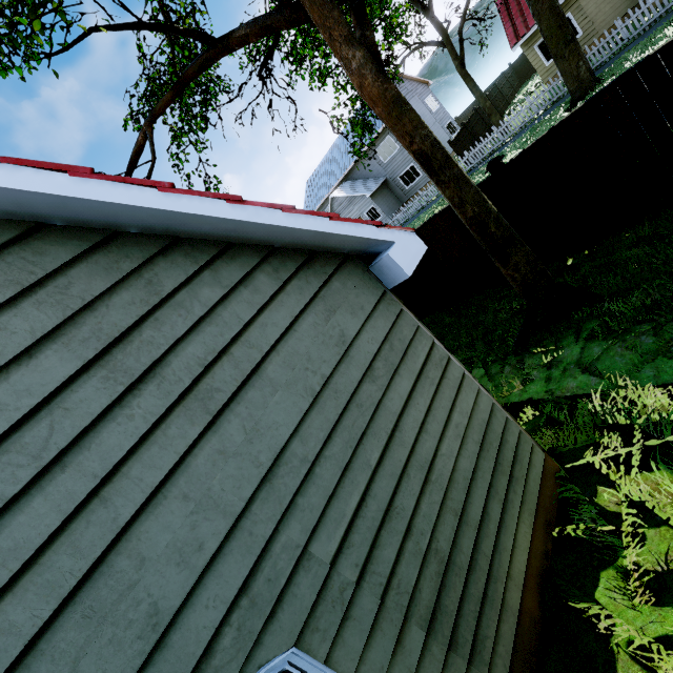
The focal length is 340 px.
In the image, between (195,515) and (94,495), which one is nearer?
(94,495)

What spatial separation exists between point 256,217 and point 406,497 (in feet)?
8.17

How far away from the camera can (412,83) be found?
31469 millimetres

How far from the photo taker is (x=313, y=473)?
242 cm

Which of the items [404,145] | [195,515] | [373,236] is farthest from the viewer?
[404,145]

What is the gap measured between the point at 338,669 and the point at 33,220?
3312 millimetres

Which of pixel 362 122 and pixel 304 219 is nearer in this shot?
pixel 304 219

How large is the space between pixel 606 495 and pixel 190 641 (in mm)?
3931

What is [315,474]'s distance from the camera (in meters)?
2.42

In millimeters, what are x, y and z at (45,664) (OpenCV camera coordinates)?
(-1322, 1490, 1530)

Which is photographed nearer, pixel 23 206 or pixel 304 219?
pixel 23 206

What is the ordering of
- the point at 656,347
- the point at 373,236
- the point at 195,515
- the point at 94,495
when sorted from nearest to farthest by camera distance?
the point at 94,495 → the point at 195,515 → the point at 373,236 → the point at 656,347

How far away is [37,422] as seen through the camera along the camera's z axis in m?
1.74

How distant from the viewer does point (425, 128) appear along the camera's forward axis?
5.12 meters

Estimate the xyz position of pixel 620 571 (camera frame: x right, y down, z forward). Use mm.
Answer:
(2594, 2143, 3068)

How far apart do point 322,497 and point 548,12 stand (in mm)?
19642

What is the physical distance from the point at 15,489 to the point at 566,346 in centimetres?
639

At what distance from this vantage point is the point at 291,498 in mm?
2289

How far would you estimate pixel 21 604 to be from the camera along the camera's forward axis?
5.06ft

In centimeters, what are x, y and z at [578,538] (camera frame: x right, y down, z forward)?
(250, 209, 347)

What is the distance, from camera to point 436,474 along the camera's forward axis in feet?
9.84

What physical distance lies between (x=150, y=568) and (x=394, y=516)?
1.70m

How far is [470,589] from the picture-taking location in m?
2.85
